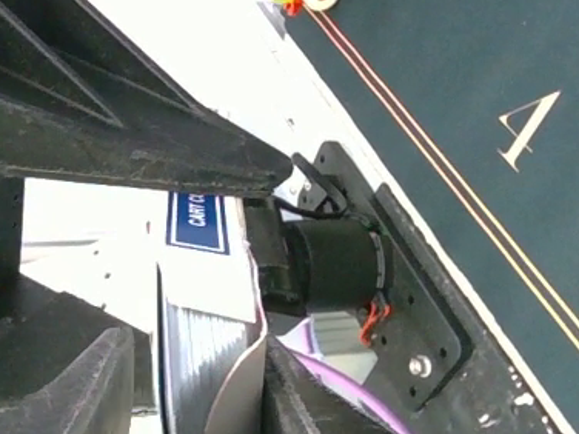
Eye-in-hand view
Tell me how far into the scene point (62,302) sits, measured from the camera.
20.1 cm
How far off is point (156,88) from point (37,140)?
4.1 cm
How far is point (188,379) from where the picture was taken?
11.2 cm
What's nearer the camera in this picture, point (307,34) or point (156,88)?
Point (156,88)
